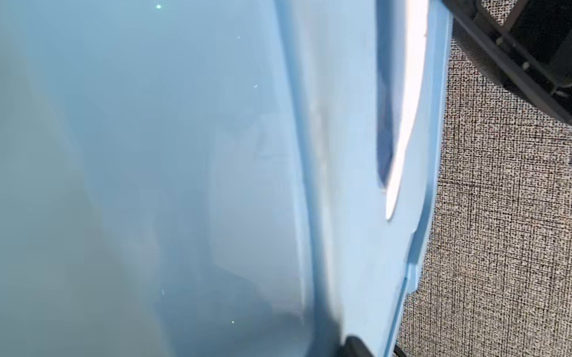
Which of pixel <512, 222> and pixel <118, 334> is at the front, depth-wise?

Pixel <118, 334>

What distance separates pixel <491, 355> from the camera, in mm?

787 mm

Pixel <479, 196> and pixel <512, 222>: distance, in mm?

57 mm

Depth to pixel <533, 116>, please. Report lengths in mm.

627 mm

